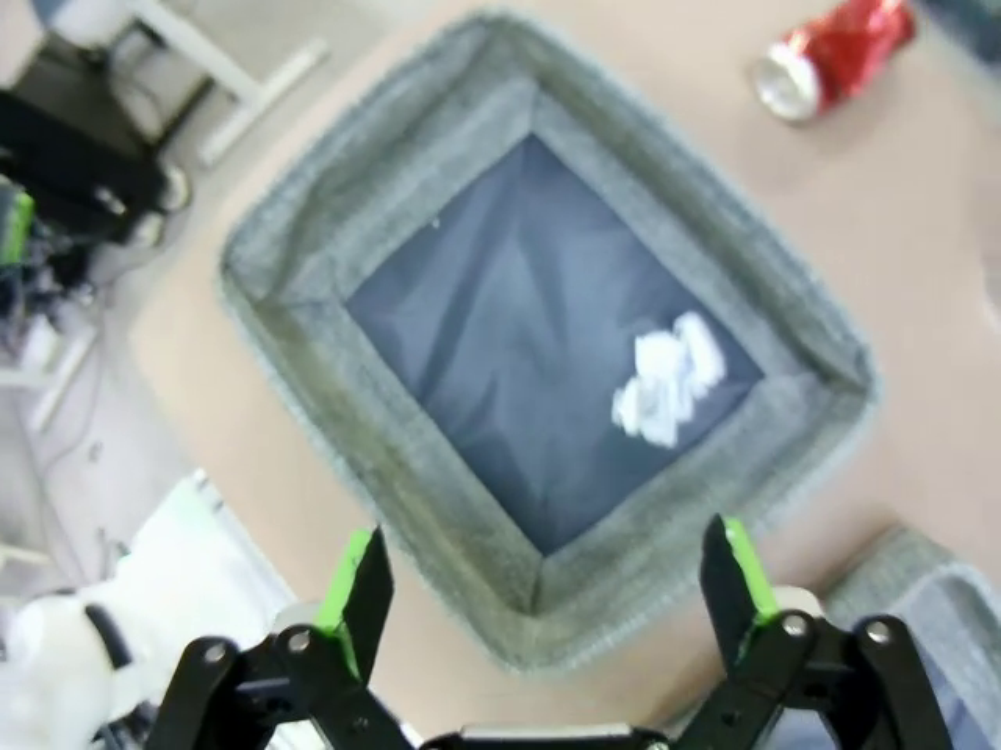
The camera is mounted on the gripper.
Prompt: To make the paper ball seen at (668, 377)'s bounding box enclose the crushed red can seen at (828, 57) as well, do you extend it on the left or right side?
A) left
B) right
Response: B

Prompt: Cropping slivers off the image's lower edge, which object is lost sooner, the paper ball seen at (668, 377) or the crushed red can seen at (828, 57)?
A) the paper ball
B) the crushed red can
Response: A

Prompt: Reading the photo row by row from the top, which of the paper ball seen at (668, 377) or the crushed red can seen at (828, 57) would you reach first?
A) the crushed red can
B) the paper ball
Response: A

